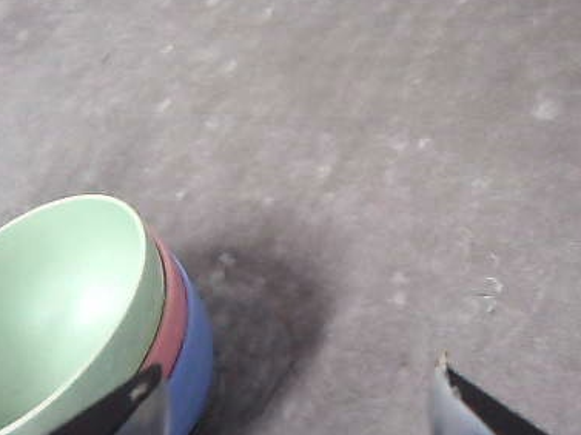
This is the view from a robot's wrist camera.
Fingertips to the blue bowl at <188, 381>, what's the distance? approx. 231 millimetres
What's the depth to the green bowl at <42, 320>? approx. 417 millimetres
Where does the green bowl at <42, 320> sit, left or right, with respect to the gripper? left
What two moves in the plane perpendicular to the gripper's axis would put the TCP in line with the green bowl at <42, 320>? left: 153 millimetres; down: 119 millimetres
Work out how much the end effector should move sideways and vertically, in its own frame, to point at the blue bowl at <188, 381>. left: 56 millimetres; down: 119 millimetres
